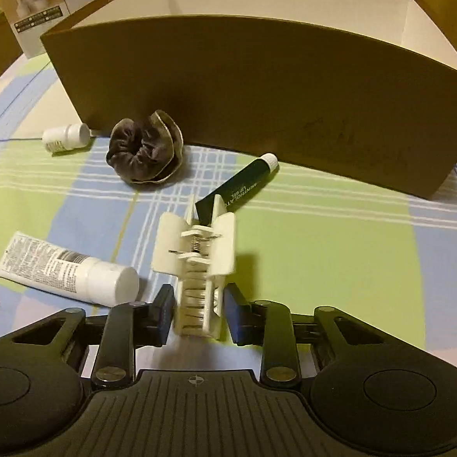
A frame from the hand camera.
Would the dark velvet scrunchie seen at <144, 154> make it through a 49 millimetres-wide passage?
nope

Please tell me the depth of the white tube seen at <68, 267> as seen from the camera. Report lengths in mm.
Roughly 172 millimetres from the viewpoint.

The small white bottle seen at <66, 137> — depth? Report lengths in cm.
25.9 centimetres from the camera.

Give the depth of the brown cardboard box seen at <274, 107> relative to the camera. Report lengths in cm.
18.0 centimetres.

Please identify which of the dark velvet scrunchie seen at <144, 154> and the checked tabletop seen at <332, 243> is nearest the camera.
The checked tabletop is the nearer one.

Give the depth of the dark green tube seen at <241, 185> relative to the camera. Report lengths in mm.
The camera is 198 millimetres from the dark green tube seen at <241, 185>.

